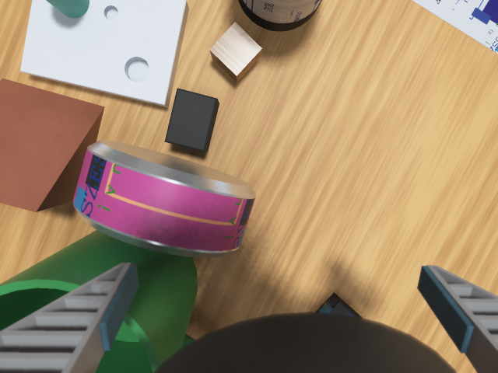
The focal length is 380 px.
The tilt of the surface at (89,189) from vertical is 48 degrees.
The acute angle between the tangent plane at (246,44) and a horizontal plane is 0 degrees.
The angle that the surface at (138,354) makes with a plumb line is 0 degrees.
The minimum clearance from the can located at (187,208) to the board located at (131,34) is 2.7cm.
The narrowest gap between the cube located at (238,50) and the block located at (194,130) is 1.6cm.
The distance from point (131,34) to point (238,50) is 6.2cm.
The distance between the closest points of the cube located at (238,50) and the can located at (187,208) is 5.4cm.
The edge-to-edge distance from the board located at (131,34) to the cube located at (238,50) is 1.9cm.
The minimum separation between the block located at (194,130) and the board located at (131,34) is 0.7cm.
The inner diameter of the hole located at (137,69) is 1.4cm.
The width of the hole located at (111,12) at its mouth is 0.8cm.
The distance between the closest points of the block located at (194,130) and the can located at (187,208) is 0.7cm.
